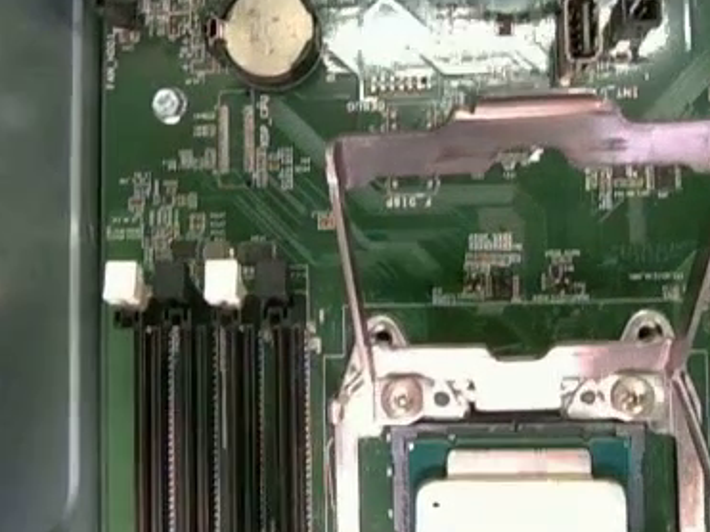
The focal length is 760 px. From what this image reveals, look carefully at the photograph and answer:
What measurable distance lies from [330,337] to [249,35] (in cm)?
6.7

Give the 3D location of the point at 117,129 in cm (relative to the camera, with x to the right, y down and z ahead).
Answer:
(-5.3, -3.1, 17.2)

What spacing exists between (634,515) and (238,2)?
135mm

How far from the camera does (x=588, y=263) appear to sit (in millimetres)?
157

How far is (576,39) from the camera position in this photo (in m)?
0.149

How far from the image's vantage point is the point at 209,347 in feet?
0.532

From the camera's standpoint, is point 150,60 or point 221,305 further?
point 150,60

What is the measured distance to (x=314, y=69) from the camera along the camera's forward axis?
6.58 inches

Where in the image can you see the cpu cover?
(548, 138)

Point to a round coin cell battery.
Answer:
(265, 31)

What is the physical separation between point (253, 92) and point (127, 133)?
30 millimetres

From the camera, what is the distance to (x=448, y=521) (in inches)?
5.88

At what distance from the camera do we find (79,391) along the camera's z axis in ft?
0.537

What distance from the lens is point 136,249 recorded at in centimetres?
17.1

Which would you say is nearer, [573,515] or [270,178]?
[573,515]

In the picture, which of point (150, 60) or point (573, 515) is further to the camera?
point (150, 60)

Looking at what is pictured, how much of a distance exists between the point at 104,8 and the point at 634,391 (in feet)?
0.450

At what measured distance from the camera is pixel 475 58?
0.532 ft

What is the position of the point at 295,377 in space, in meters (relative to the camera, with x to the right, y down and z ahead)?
(-0.012, 0.024, 0.162)
